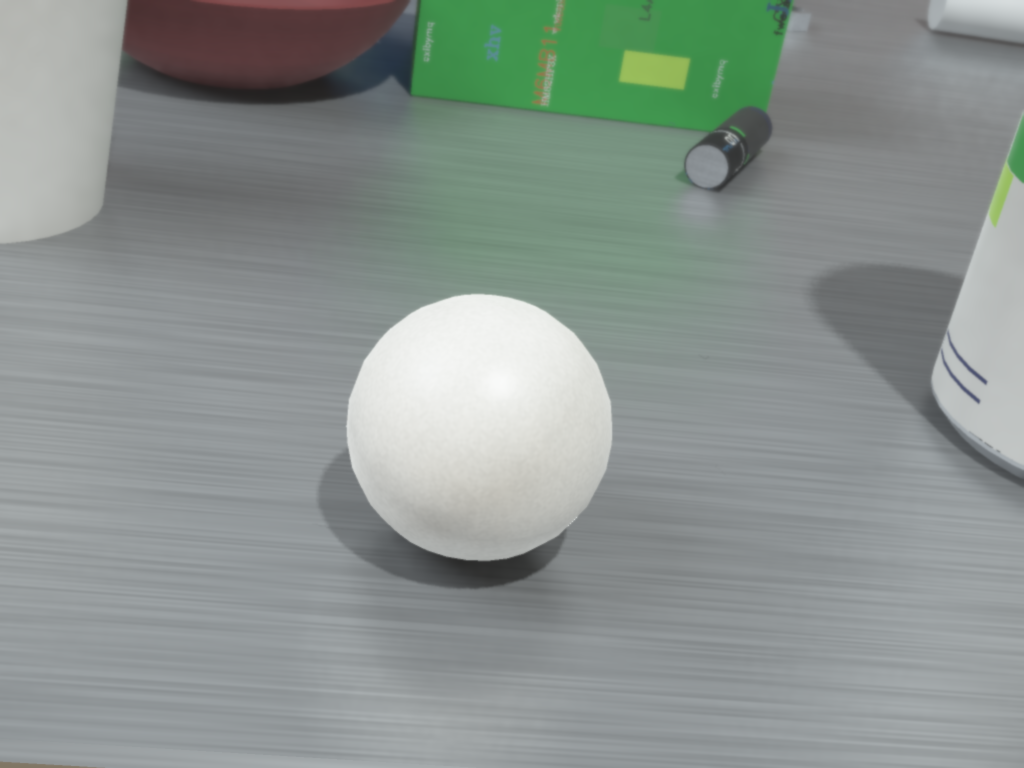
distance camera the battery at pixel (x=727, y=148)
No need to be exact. Depth: 38 centimeters.
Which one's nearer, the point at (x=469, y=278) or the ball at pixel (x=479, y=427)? The ball at pixel (x=479, y=427).
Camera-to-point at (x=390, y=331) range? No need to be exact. That's 20 centimeters.
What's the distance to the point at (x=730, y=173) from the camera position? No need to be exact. About 38 centimeters from the camera.
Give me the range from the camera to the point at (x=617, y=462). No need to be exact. I'd say 25 centimeters.
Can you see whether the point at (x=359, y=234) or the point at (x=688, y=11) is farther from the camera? The point at (x=688, y=11), by depth.
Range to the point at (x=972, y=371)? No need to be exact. About 27 centimeters from the camera.
